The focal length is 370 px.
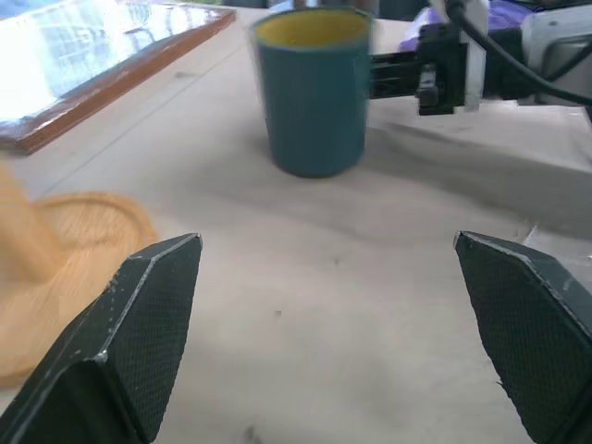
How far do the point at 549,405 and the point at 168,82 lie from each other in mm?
413

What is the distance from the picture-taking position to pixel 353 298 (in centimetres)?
17.7

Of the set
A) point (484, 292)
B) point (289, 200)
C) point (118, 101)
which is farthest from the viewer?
point (118, 101)

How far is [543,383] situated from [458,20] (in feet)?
0.680

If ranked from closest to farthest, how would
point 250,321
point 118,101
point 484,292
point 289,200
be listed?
point 484,292, point 250,321, point 289,200, point 118,101

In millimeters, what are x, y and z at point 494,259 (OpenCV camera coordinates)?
(45, 8, 82)

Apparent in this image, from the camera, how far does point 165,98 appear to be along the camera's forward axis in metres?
0.359

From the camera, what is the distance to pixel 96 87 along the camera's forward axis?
35.1 cm

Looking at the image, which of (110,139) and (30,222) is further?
(110,139)

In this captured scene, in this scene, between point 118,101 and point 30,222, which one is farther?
point 118,101

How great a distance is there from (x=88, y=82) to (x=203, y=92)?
0.117 metres

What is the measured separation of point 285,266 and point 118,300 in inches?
5.23

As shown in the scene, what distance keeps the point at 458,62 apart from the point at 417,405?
19.4 cm

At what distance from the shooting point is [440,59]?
223mm

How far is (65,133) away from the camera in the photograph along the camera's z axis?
31.7cm

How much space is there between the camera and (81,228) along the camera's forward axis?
0.202 metres

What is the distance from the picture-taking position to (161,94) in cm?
36.7

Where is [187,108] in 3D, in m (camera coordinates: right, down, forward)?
(-0.101, -0.108, 0.341)

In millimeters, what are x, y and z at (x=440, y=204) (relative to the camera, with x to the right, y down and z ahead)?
(88, -12, 223)

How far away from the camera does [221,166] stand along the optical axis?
0.873 ft

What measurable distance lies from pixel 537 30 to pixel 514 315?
0.705 ft

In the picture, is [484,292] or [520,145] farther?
[520,145]

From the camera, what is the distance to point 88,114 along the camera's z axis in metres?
0.334
